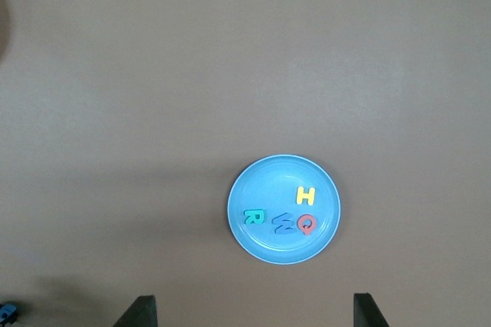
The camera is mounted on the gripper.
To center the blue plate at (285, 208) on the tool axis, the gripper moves 2.8cm right and 4.7cm down.
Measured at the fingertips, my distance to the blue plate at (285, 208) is 43.9cm.
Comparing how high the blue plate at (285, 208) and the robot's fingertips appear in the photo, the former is higher.
